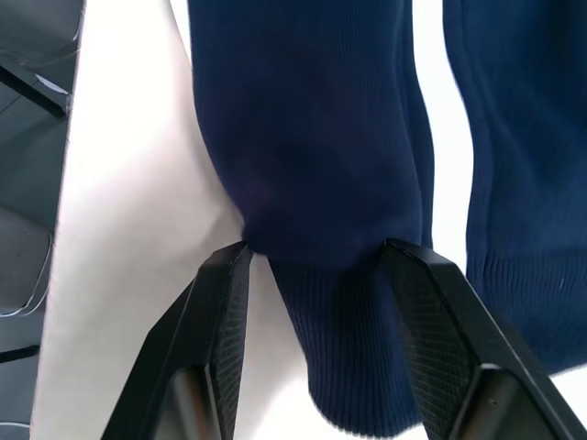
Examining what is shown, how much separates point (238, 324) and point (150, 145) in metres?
0.071

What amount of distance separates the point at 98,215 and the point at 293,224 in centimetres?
6.2

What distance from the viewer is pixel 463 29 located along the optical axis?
128 millimetres

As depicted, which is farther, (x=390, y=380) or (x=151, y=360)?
(x=390, y=380)

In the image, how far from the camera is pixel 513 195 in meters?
0.111

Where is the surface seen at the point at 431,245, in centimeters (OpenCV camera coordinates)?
(4.2, 0.7, 10.7)

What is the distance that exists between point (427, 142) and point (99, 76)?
0.368 feet

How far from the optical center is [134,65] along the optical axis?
0.124 m

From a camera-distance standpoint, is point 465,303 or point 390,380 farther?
point 390,380

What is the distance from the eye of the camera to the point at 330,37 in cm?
11.0

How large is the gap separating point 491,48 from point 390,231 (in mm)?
84

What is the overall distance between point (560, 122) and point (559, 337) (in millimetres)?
72

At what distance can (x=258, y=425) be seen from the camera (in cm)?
9.7

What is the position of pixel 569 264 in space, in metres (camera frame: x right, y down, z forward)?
(0.087, 0.014, 0.110)

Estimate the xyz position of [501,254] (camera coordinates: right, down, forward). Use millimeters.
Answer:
(64, 10, 108)

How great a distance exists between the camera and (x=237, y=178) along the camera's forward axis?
0.380ft

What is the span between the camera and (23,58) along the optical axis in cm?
34.4

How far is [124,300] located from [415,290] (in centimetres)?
8.4

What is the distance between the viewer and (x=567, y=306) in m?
0.107

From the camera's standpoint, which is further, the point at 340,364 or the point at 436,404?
the point at 340,364

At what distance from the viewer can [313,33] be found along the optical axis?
11.0 cm
